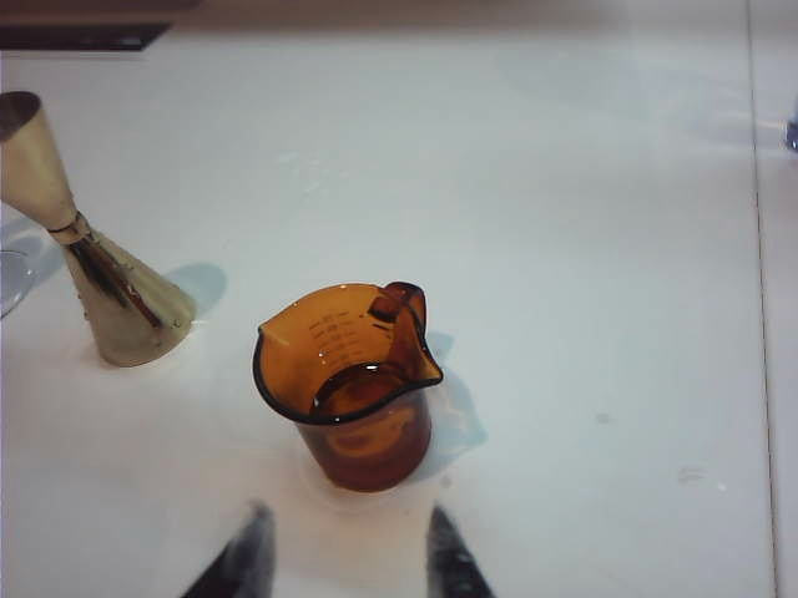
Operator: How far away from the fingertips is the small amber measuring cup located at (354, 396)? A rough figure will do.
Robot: about 14 centimeters
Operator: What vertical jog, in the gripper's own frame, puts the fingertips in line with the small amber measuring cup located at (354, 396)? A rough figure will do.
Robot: down 7 centimeters
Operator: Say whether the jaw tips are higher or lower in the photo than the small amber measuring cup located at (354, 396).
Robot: lower
